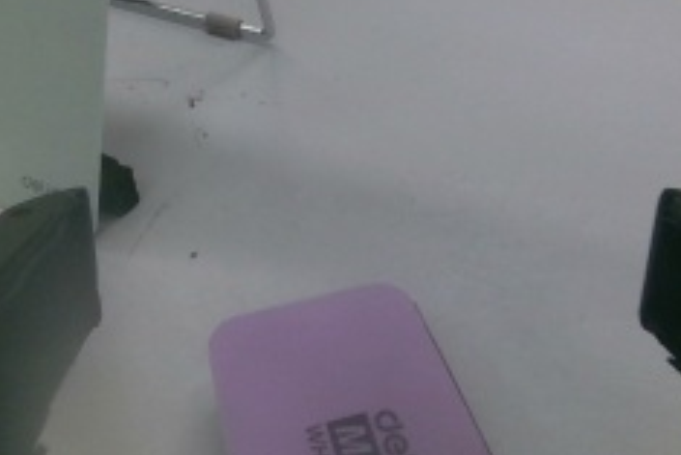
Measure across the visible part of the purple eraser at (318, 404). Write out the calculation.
Real size ~ 5.2 cm
Edges: (221, 404), (465, 404)
Size in the image = 465 - 221 = 244 px
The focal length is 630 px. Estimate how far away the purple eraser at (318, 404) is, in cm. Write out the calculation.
Distance = focal length * real size / size in the image = 630 * 5.2 / 244 = 13.4 cm
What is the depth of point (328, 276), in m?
0.194
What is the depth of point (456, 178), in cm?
22.7
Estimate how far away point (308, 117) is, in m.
0.258
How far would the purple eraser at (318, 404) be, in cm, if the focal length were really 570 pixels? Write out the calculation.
Distance = focal length * real size / size in the image = 570 * 5.2 / 244 = 12.1 cm
